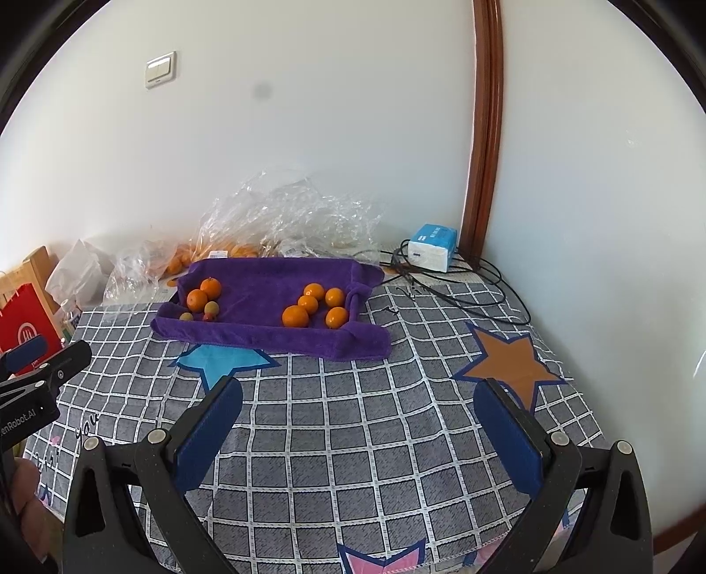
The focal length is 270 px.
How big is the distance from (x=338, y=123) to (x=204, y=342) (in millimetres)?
523

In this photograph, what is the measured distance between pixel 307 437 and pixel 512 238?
1.894 feet

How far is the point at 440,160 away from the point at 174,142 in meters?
0.660

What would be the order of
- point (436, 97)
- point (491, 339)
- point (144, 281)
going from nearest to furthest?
point (491, 339)
point (144, 281)
point (436, 97)

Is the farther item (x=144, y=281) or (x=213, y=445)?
(x=144, y=281)

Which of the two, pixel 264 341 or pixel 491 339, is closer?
pixel 264 341

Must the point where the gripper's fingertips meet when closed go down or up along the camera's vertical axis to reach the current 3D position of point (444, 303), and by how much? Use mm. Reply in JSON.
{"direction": "up", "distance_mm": 31}

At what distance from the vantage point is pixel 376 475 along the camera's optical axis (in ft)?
0.751

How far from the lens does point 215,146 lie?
0.495 m

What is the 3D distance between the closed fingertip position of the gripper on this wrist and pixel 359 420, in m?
0.186

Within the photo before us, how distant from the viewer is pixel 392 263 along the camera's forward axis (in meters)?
0.577

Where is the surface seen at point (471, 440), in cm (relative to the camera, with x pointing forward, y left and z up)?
(24.6, -12.2, -14.9)

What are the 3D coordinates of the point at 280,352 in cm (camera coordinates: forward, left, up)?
(36.5, 10.8, -7.1)

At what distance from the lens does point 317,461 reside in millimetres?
238

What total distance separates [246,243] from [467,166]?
1.911 ft

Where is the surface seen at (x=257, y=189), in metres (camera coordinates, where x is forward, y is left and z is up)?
(0.555, 0.229, 0.255)

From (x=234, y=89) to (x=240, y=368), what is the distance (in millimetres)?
590

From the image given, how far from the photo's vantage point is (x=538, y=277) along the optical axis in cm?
47.2

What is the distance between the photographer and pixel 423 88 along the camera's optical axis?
1.593 ft

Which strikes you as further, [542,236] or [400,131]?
[400,131]

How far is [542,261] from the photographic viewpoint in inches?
17.89

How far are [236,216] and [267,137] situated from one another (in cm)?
19.6

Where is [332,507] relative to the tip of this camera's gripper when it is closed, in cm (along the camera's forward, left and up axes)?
(7.1, 2.5, -15.7)

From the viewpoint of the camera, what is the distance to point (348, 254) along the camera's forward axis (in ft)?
1.897

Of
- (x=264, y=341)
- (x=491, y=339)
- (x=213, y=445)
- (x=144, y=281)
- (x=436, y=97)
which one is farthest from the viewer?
(x=436, y=97)

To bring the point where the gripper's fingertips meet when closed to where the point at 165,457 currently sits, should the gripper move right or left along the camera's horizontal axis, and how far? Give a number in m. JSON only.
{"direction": "left", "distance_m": 0.058}

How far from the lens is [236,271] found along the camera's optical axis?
1.668ft
